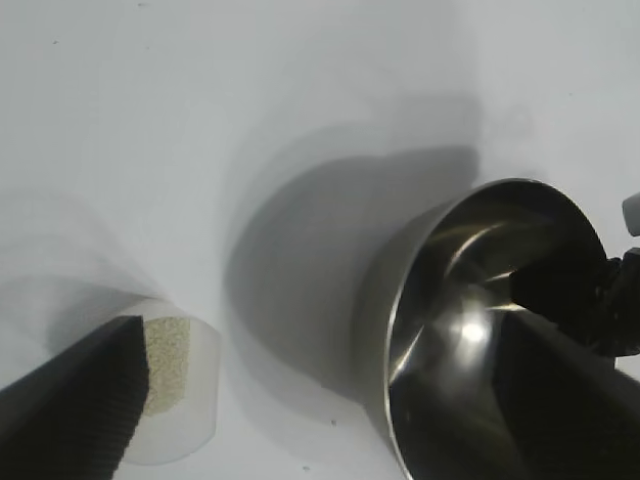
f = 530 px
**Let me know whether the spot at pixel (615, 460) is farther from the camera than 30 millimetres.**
yes

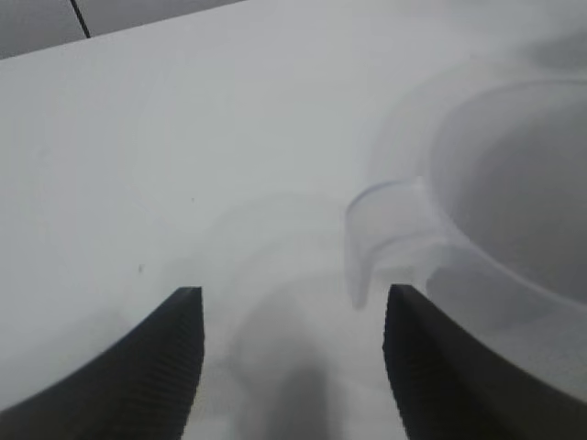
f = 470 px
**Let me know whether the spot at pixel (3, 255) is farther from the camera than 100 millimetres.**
yes

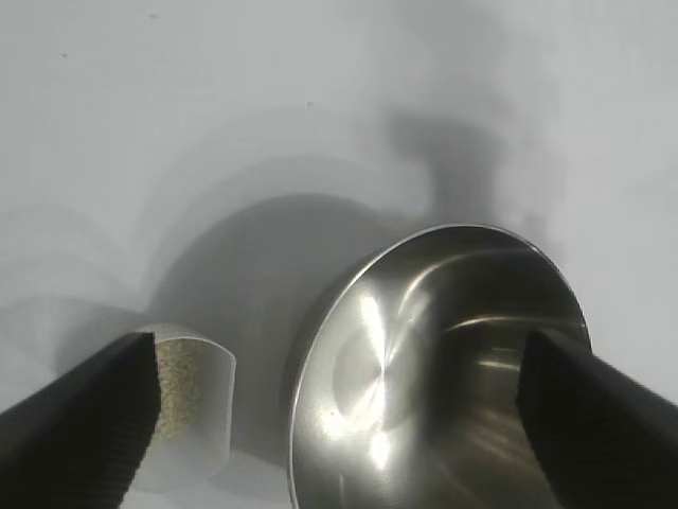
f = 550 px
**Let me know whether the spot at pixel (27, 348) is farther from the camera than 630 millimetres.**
no

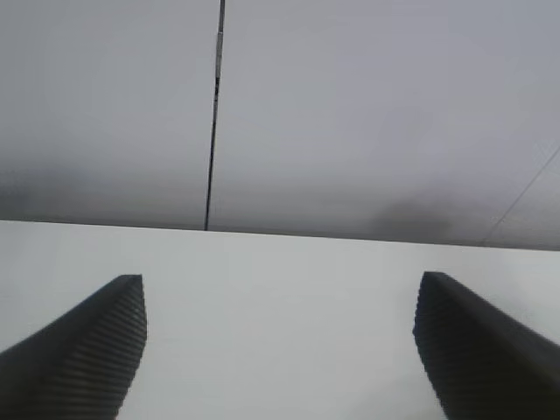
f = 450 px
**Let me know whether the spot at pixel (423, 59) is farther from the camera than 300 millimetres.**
yes

